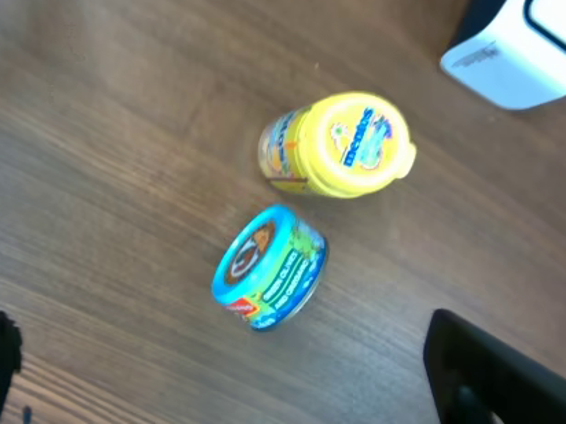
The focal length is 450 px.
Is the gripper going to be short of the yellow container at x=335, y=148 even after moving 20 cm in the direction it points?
No
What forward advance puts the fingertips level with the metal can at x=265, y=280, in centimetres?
12.8 cm
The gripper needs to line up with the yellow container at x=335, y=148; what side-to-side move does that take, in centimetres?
Right by 6.0 cm
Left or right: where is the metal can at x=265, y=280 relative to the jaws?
Right
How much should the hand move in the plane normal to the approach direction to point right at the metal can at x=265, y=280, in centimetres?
Right by 2.5 cm; down by 8.9 cm
